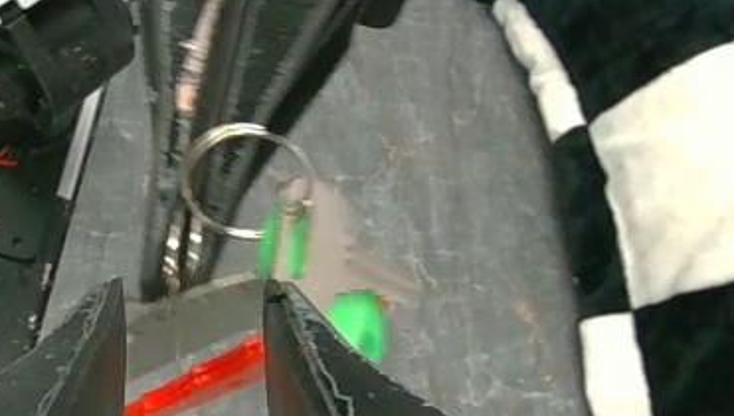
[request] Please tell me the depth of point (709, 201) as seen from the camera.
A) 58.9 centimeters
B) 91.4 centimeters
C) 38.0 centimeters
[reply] A
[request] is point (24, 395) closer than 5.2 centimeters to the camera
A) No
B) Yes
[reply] A
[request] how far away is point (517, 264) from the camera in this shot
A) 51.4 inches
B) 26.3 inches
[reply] B
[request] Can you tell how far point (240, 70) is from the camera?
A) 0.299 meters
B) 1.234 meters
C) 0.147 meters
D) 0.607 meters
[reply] C
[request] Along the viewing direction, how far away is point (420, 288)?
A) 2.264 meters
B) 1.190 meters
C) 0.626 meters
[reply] C
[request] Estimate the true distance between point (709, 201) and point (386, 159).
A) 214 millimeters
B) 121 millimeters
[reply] A
